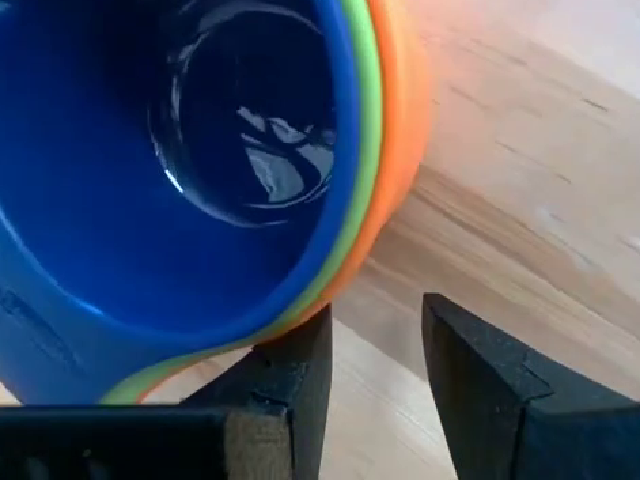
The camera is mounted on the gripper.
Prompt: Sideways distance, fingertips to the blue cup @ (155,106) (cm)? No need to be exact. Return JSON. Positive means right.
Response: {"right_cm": -6}

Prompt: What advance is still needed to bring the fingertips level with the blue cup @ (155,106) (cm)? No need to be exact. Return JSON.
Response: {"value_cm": 3}

